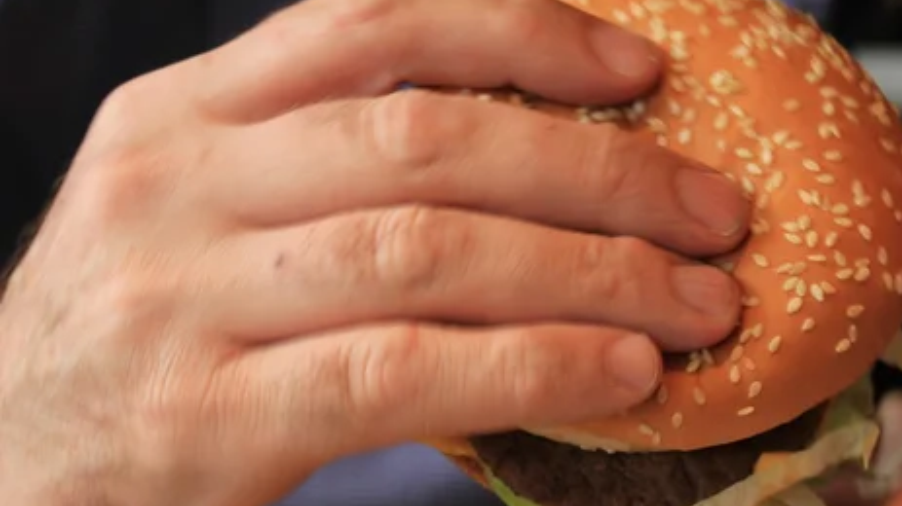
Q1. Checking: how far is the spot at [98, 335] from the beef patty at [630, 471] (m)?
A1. ~0.095 m

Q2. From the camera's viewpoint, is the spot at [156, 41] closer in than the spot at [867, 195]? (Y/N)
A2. N

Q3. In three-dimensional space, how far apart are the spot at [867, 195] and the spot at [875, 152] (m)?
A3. ~0.010 m

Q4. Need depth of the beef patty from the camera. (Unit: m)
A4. ~0.348 m

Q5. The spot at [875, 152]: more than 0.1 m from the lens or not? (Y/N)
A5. Y

